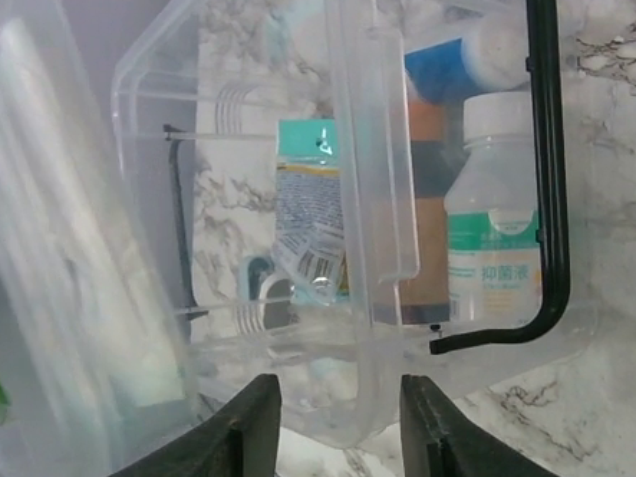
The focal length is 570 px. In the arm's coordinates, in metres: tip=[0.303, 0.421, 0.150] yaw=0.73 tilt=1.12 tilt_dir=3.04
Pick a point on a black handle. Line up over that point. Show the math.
Black handle: pixel (543, 61)
Where the gripper would land: (340, 383)
Error right in the picture: about 0.021 m
Error up in the picture: about 0.085 m
Picture right, in the arm's axes = (cos(yaw), sin(yaw)) = (cos(0.73), sin(0.73)) = (0.745, 0.667)
Picture up, in the arm's axes = (-sin(yaw), cos(yaw)) = (-0.667, 0.745)
Move = error right * picture right + error up * picture up = 0.021 * (0.745, 0.667) + 0.085 * (-0.667, 0.745) = (-0.041, 0.077) m
Target = tip + move = (0.303, 0.421) + (-0.041, 0.077) = (0.262, 0.498) m
Distance to move = sqrt((-0.041)^2 + 0.077^2) = 0.087 m
Lined up already (within 0.02 m)? 0.087 >= 0.02, so no
